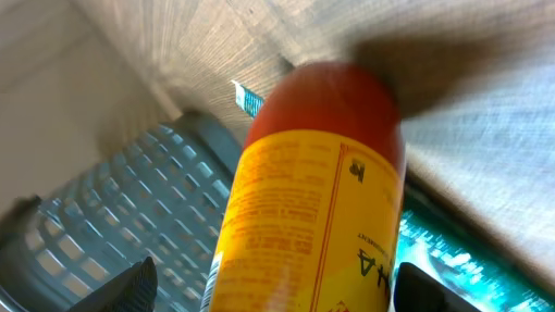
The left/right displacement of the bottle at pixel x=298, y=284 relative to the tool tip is 0.006 m to the right.
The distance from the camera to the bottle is 0.084 m.
